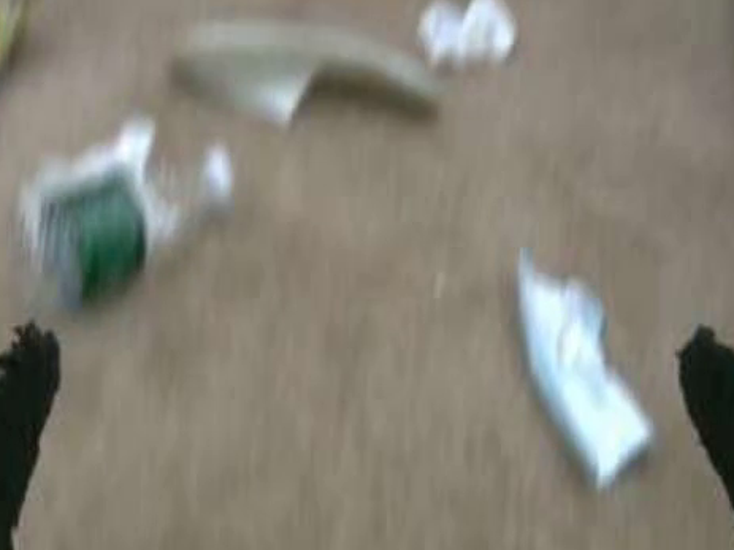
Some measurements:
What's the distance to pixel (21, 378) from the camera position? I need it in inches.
It's about 4.1 in away.

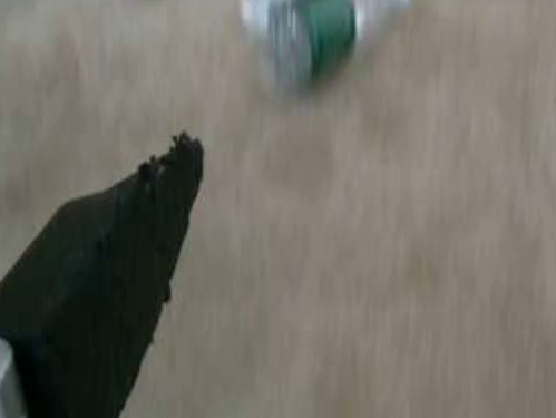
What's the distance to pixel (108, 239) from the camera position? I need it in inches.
It's about 3.7 in away.

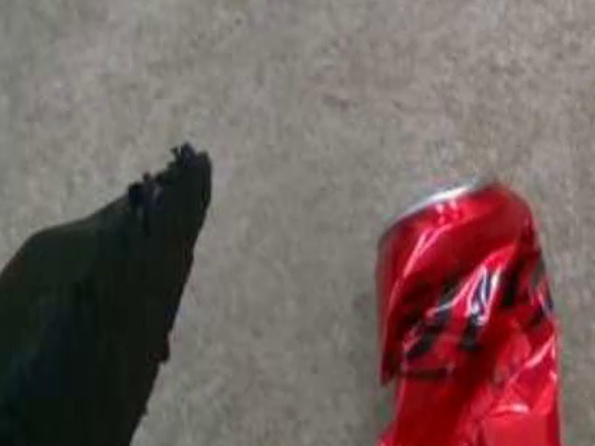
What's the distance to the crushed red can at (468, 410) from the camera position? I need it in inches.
It's about 8.8 in away.

